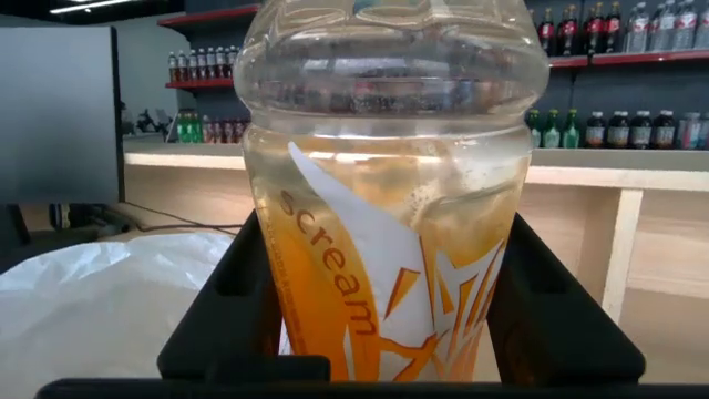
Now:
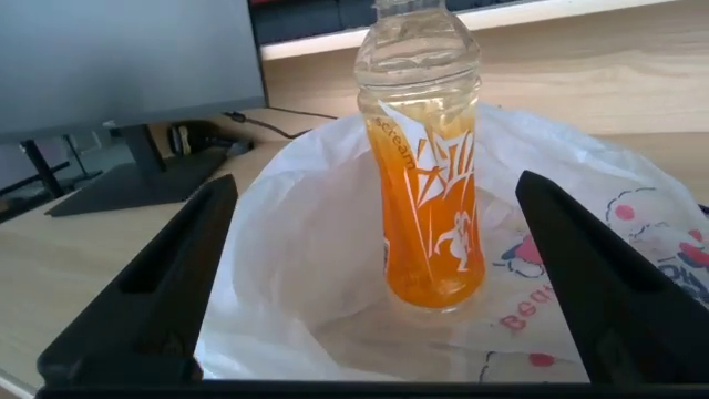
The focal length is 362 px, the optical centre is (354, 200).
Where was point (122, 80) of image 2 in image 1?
out of view
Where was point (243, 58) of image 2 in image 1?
[94, 162]
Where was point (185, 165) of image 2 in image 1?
[48, 241]
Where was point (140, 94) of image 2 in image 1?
[7, 178]
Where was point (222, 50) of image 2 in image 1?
[79, 154]
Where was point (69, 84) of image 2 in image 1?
out of view
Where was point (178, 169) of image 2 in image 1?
[39, 243]
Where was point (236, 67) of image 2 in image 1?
[88, 168]
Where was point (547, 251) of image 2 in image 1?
on the gripper
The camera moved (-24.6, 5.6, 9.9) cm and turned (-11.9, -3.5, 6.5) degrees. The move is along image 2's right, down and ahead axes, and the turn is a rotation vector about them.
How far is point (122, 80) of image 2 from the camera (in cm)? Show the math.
In image 1: out of view, so can't triangulate
Depth by eye ~ 53.6 cm
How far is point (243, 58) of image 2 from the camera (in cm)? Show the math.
In image 1: (94, 162)
Lens distortion: small
With the camera's turn undone = (94, 162) rotated by (11.9, 3.5, -6.5) degrees = (111, 116)
Disparity in x = 111 - 243 = -132 px
Pixels from centre = 111 - 354 = -243 px
Depth = (focal length * move right - pixels from centre * move ahead) / disparity = (362 * (-24.6) - (-243) * 9.9) / (-132) = (-8905.2 - (-2405.7)) / (-132) = -6499.5 / (-132) = 49.2 cm
